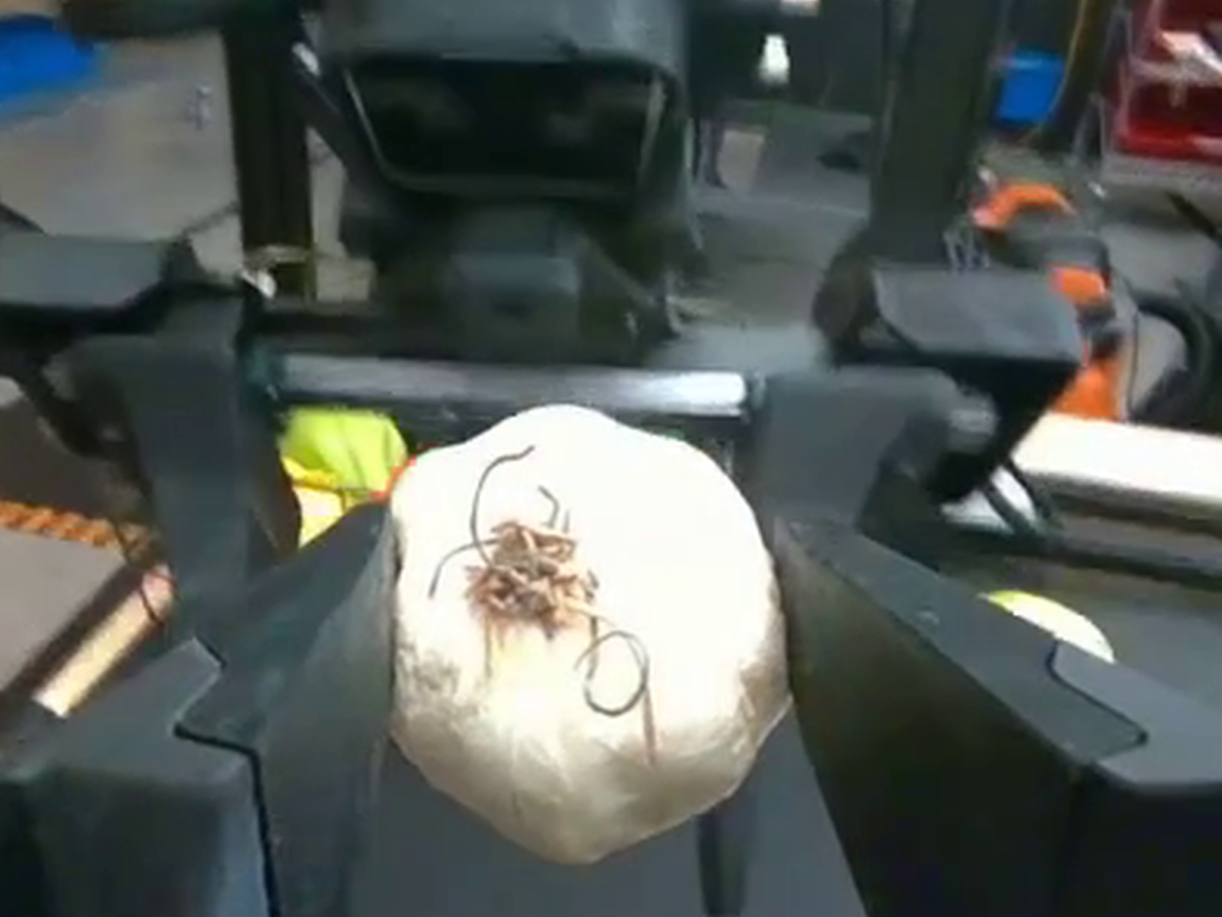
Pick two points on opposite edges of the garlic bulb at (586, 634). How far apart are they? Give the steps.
Physical span ~ 4.4 cm
Endpoints: (578, 408), (594, 858)
Span in pixels = sqrt((594 - 578)**2 + (858 - 408)**2) = 450 px
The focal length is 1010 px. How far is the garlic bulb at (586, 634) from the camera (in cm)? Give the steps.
Depth = focal length * physical span / span in pixels = 1010 * 4.4 / 450 = 9.9 cm
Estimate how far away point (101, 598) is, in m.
0.506
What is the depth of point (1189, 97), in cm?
357.5
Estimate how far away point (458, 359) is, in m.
0.175
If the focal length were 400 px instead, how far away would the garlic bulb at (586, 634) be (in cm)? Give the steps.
Depth = focal length * physical span / span in pixels = 400 * 4.4 / 450 = 3.9 cm
